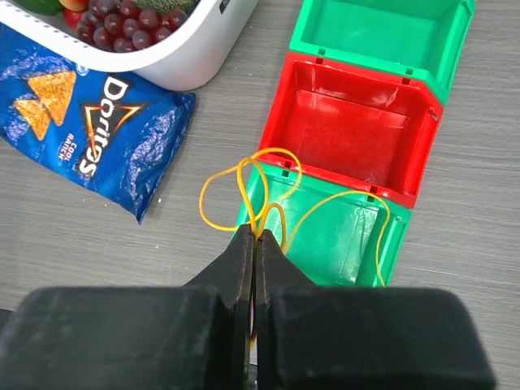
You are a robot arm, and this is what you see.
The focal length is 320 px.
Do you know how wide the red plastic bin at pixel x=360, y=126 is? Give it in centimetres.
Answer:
11.7 cm.
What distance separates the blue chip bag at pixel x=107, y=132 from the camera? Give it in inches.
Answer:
16.1 in.
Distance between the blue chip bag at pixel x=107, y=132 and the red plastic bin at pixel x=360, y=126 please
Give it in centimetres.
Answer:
32.0 cm.
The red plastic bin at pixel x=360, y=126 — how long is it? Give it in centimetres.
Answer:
17.7 cm.
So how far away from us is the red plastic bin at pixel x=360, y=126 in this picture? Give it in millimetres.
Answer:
389 mm.
